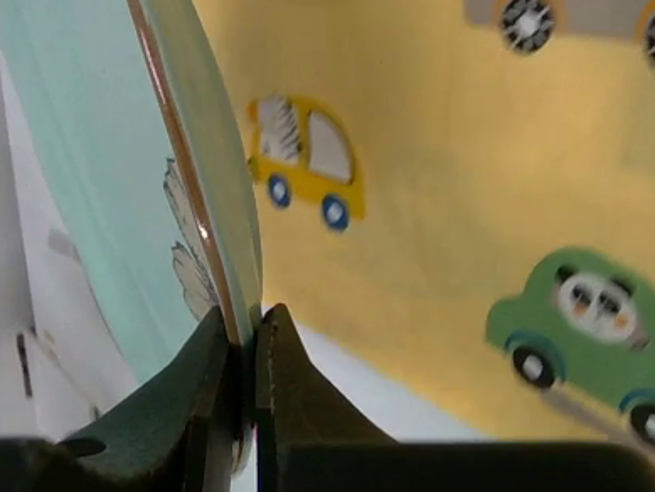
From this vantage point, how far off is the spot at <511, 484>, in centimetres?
3.3 centimetres.
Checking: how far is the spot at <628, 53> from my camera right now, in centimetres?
19.8 centimetres.
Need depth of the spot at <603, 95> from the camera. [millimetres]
206 millimetres.
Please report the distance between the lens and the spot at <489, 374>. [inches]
10.6 inches.
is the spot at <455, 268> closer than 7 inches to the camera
Nope.
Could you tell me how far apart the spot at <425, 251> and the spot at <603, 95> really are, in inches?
3.8 inches.
